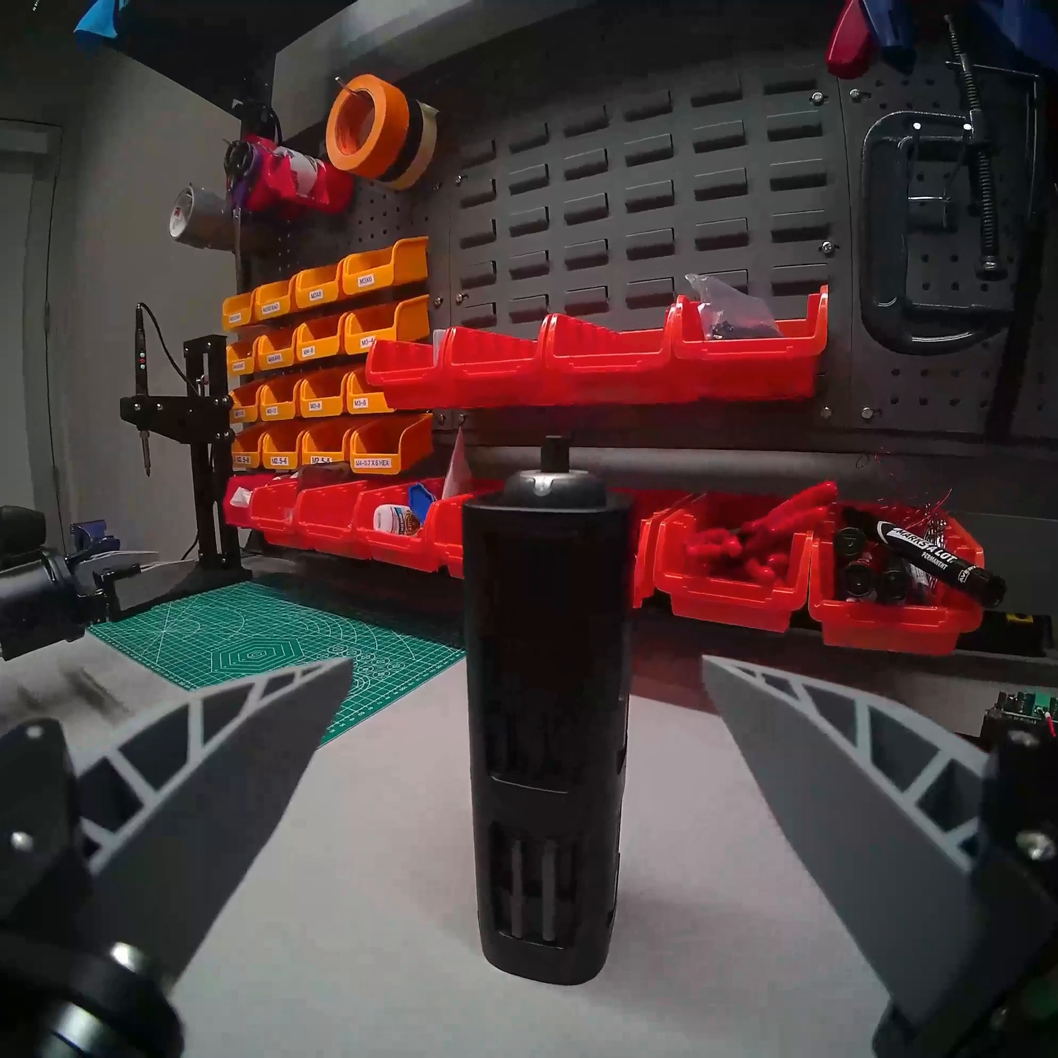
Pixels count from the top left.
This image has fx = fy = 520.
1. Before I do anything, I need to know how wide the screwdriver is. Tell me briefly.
I'd put it at 2.2 inches.
